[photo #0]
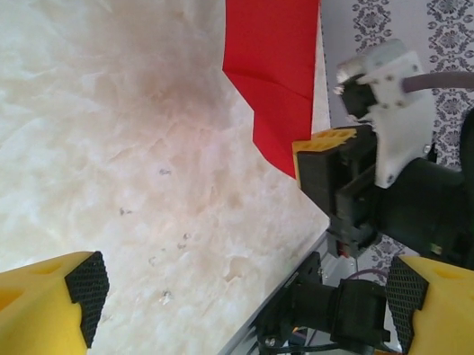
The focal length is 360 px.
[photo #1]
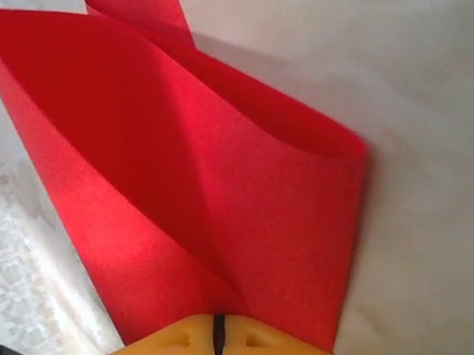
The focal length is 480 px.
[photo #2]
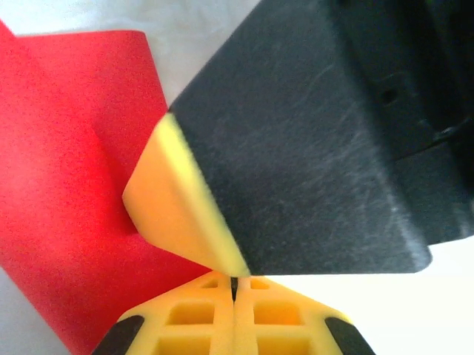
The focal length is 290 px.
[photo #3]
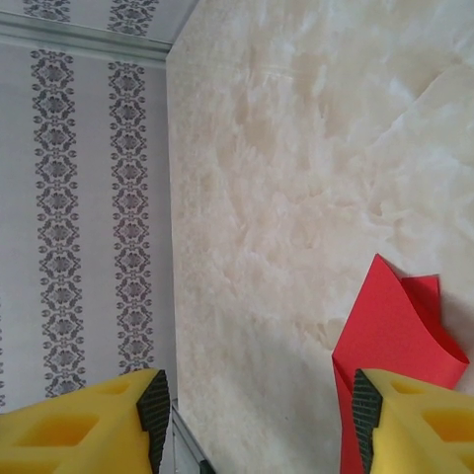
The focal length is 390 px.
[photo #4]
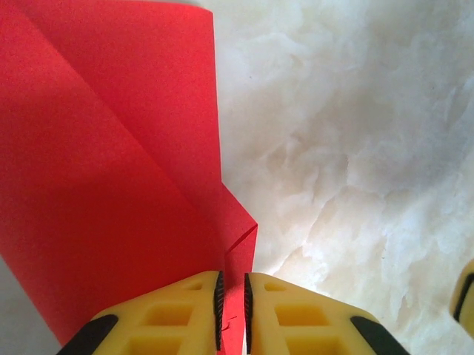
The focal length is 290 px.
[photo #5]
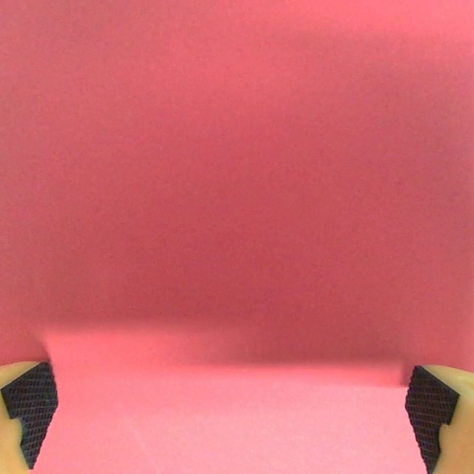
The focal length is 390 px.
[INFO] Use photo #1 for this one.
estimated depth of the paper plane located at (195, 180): 8 centimetres
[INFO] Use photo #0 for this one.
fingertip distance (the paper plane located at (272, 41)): 21 centimetres
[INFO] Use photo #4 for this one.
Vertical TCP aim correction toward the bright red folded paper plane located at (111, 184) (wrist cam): up
